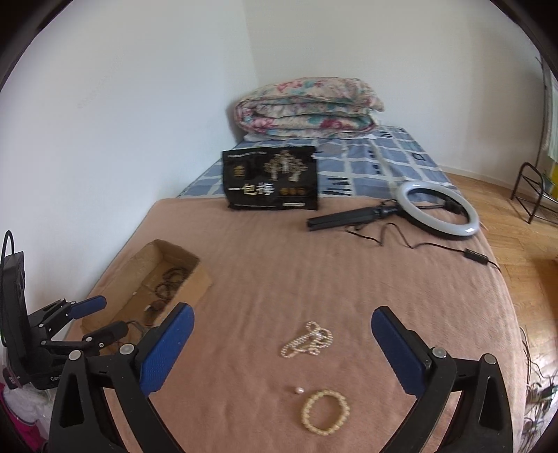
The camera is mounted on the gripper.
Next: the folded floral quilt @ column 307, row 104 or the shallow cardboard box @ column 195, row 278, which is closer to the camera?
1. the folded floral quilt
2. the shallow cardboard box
2.
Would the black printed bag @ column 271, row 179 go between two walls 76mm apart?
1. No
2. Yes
1.
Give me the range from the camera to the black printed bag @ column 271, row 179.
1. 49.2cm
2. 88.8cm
1.
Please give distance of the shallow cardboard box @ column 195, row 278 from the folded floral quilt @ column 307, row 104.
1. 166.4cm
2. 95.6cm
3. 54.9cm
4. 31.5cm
2.
